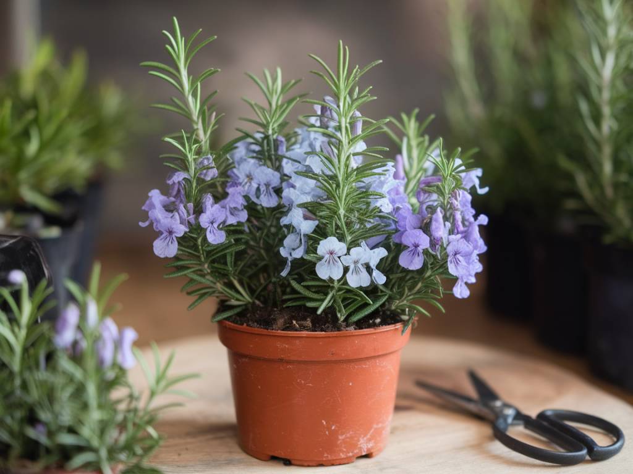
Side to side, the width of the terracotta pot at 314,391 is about 10.5cm.
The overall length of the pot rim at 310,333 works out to 11.9cm.
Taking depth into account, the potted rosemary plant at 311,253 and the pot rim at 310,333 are 5.1cm apart.
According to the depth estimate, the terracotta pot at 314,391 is 70.5cm from the camera.
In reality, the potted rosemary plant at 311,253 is 21.3cm wide.
